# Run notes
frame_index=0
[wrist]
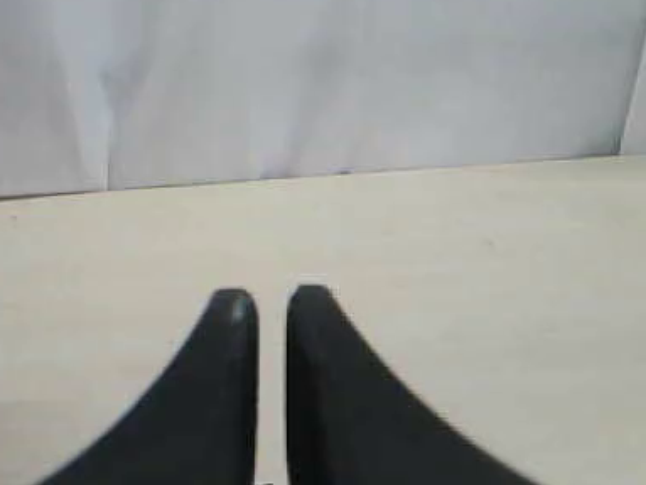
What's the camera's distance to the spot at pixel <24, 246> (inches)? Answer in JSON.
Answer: {"result_in": 24.0}
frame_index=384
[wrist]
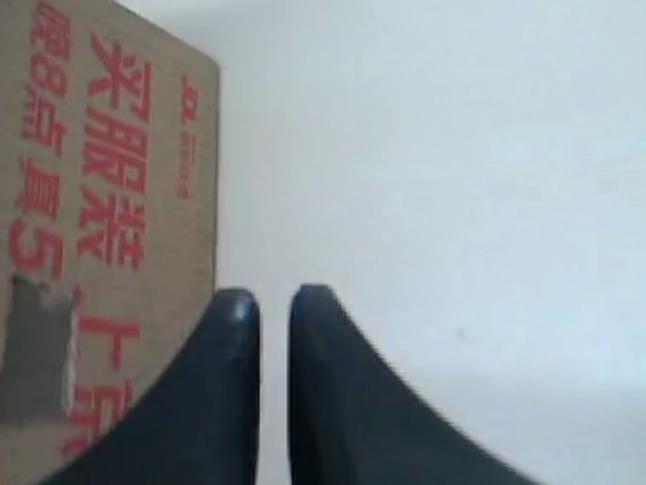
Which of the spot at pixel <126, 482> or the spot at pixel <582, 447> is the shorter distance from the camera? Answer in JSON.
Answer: {"result": "spot at pixel <126, 482>"}
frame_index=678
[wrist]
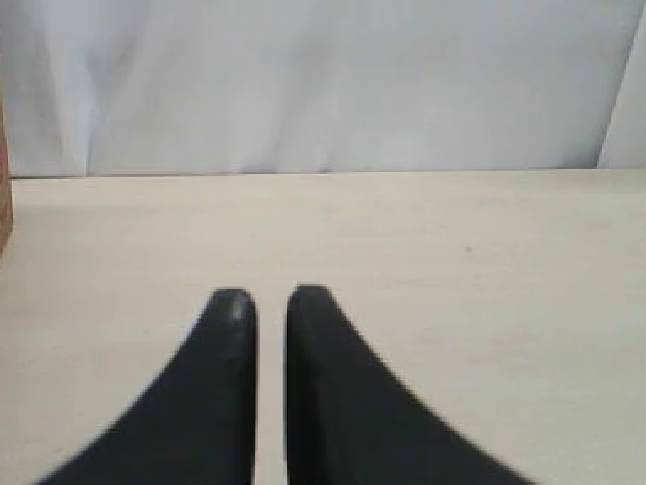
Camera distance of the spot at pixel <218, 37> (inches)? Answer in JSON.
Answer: {"result_in": 24.9}
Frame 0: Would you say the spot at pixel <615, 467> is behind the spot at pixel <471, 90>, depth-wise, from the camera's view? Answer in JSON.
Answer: {"result": false}
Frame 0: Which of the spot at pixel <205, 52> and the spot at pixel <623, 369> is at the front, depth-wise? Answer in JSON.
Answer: {"result": "spot at pixel <623, 369>"}
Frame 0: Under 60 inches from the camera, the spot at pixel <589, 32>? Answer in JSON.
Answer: {"result": true}
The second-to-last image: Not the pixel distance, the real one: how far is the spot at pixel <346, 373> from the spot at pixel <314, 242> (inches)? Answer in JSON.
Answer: {"result_in": 9.2}
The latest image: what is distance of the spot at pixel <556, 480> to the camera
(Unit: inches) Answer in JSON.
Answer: {"result_in": 16.9}
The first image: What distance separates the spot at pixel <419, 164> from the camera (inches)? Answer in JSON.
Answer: {"result_in": 28.1}
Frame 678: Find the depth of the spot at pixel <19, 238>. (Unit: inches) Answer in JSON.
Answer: {"result_in": 23.3}
